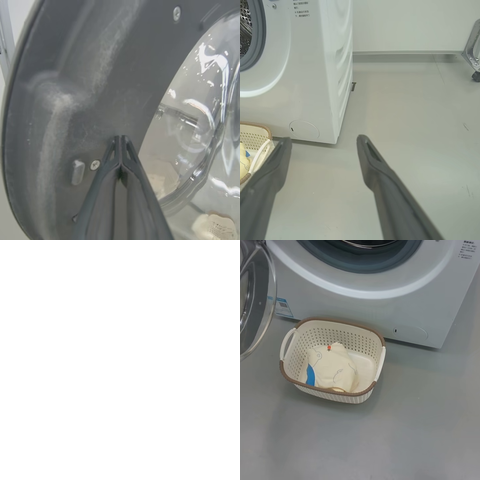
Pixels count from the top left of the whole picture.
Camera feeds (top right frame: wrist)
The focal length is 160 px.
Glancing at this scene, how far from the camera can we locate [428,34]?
908 mm

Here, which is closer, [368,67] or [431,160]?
[431,160]

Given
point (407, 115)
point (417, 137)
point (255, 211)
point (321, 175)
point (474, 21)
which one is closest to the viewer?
point (255, 211)

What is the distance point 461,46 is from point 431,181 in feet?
2.48

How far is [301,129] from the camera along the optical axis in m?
0.53

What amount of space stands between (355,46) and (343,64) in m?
0.45

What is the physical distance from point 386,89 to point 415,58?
0.37 metres

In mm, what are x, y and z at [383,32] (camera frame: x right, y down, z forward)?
(120, -452, 902)

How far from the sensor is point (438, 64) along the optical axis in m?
1.01

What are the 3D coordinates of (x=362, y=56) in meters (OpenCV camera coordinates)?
(0.017, -0.412, 1.108)

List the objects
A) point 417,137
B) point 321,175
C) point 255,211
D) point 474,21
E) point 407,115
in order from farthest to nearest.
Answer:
point 474,21 → point 407,115 → point 417,137 → point 321,175 → point 255,211

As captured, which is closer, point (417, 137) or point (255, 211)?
point (255, 211)

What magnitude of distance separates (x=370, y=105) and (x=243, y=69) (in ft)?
1.69

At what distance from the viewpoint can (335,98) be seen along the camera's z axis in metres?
0.49

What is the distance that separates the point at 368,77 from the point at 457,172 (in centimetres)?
58.3

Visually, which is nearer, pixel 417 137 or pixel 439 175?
pixel 439 175

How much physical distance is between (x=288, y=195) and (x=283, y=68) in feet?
1.20

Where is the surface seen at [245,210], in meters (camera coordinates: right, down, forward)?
(-0.042, 0.034, 0.055)

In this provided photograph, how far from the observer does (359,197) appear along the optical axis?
1.577 ft

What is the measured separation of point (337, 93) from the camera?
504mm

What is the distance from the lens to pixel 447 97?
0.80 meters

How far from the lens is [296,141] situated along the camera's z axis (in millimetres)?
608

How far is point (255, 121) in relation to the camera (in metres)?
0.54
